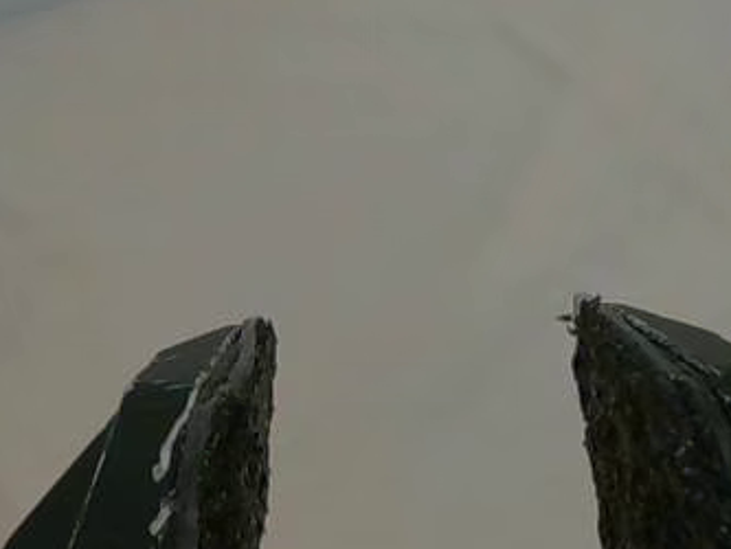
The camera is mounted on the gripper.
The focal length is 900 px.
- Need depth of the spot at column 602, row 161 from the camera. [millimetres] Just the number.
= 498
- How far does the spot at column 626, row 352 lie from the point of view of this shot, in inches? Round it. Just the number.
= 4
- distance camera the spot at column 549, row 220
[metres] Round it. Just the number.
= 0.47
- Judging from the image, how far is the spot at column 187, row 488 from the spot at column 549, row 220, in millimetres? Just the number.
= 414
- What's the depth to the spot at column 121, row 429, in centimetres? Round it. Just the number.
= 8
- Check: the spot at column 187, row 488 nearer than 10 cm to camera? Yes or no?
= Yes.
